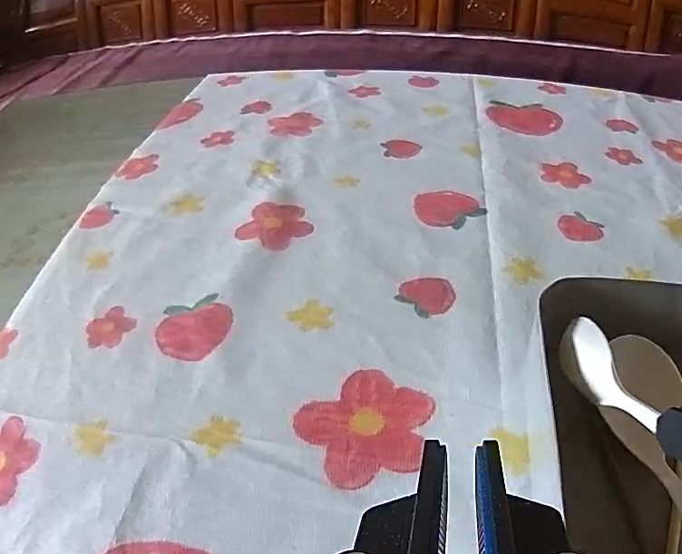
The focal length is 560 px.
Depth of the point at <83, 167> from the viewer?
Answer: ~51.8 cm
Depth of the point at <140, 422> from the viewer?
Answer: ~28.1 cm
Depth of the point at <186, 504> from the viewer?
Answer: ~24.3 cm
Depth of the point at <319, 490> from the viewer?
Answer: ~24.4 cm
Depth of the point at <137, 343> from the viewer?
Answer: ~32.5 cm
